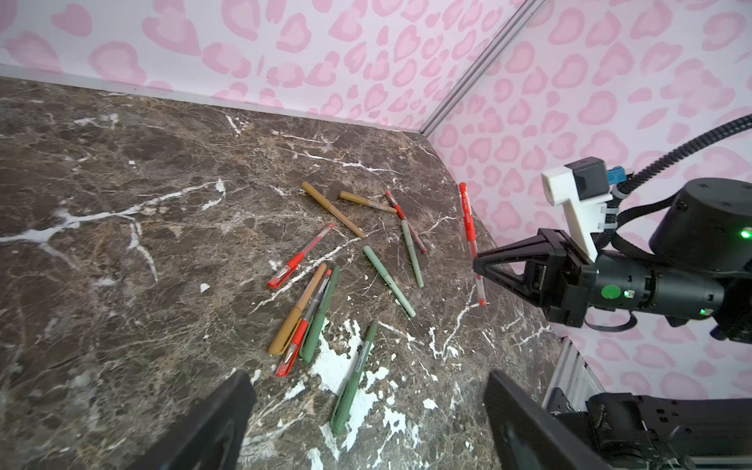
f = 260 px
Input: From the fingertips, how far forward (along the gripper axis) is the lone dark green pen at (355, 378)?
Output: About 16.1 cm, forward only.
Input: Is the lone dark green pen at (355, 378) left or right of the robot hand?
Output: Pretty sure it's left.
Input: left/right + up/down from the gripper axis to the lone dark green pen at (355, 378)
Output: You'd move 1.0 cm left and 21.4 cm down.
